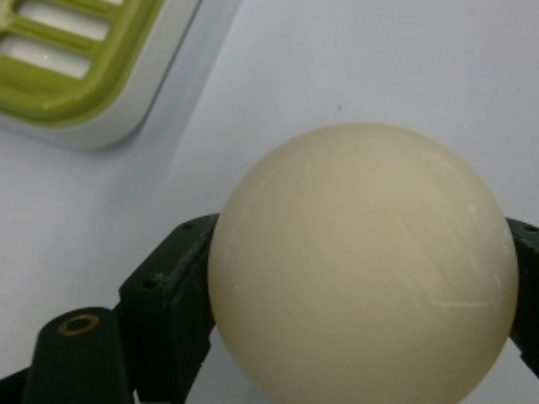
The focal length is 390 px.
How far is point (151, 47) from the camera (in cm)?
13.4
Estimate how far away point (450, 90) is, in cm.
16.3
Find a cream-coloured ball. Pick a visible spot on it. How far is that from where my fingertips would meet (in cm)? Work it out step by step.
Where the fingertips would meet: at (353, 241), depth ≈ 11.4 cm
Cream-coloured ball: at (363, 270), depth ≈ 7.3 cm
Ahead = object depth - fingertip depth = 7.3 - 11.4 = -4.1 cm
Right of the fingertips ≈ -0.1 cm
Down from the fingertips ≈ 0.3 cm
Straight-line distance = sqrt(ahead^2 + right^2 + down^2) = sqrt((-4.1)^2 + (-0.1)^2 + 0.3^2) = 4.1 cm
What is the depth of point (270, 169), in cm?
8.2
